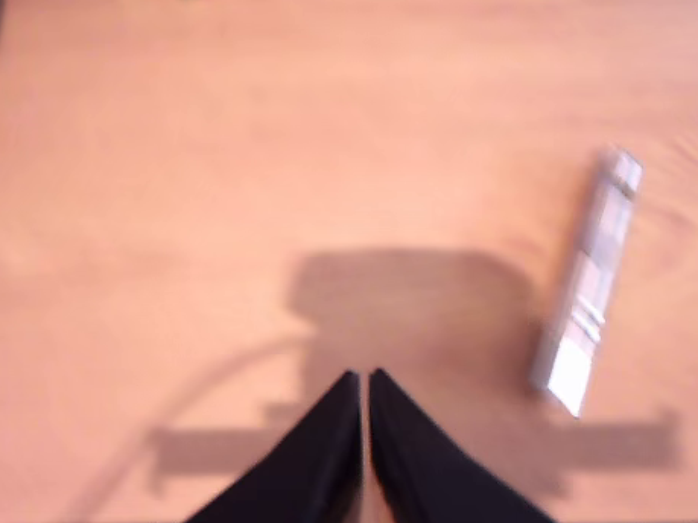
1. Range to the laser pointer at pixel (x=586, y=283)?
11 inches
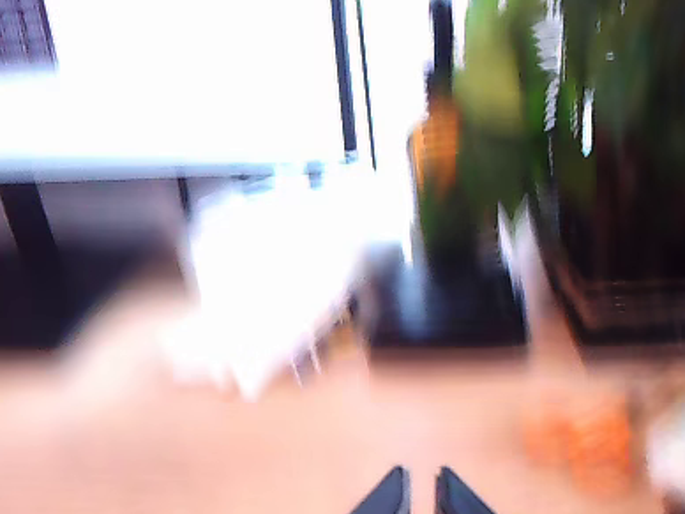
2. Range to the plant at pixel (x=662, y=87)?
16 inches
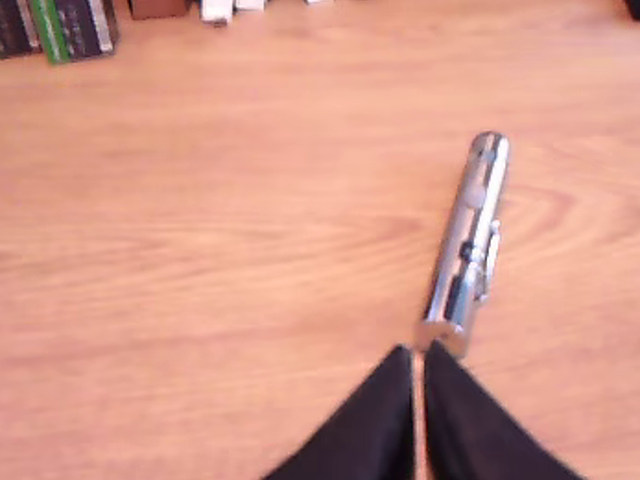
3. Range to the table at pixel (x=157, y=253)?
12 inches
